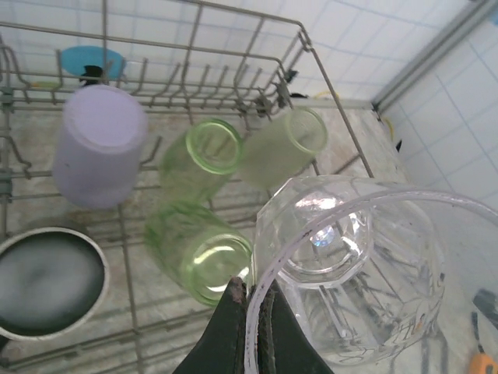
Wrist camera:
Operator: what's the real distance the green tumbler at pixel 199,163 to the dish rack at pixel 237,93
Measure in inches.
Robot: Straight line: 10.2 inches.
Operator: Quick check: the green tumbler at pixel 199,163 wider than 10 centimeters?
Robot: nope
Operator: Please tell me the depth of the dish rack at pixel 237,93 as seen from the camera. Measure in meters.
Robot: Its depth is about 0.521 meters.
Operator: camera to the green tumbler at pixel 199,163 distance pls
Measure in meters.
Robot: I'd estimate 0.303 meters.
